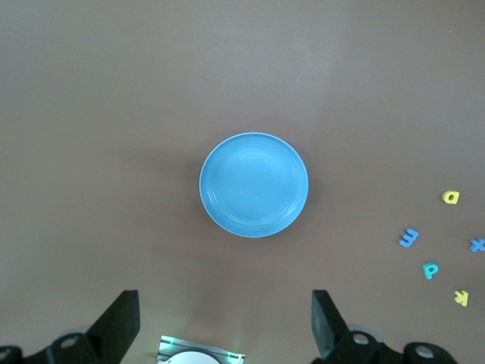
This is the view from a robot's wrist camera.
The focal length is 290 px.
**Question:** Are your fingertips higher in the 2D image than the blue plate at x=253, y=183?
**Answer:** No.

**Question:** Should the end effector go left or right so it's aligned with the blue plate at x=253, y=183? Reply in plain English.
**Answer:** It's right for the blue plate.

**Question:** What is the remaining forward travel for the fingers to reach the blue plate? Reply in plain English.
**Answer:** Still 39.0 cm.

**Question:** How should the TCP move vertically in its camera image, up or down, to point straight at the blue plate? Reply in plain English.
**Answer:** Go up to aim at the blue plate.

